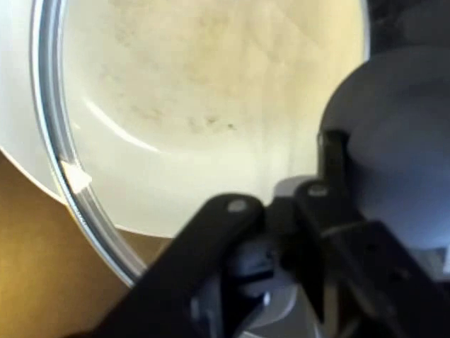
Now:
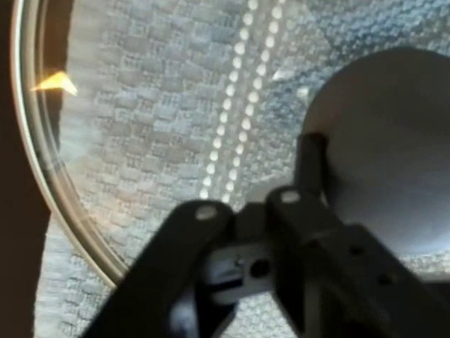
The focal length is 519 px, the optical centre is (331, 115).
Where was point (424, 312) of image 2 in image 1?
on the gripper
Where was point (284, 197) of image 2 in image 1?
on the gripper
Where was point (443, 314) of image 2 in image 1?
on the gripper
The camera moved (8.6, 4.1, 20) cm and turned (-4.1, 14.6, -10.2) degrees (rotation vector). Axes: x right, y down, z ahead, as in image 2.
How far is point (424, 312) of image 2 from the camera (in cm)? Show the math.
In image 1: it moves with the camera, so can't triangulate
Depth ≈ 7.8 cm
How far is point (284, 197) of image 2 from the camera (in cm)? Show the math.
In image 1: it moves with the camera, so can't triangulate
Depth ≈ 12.1 cm
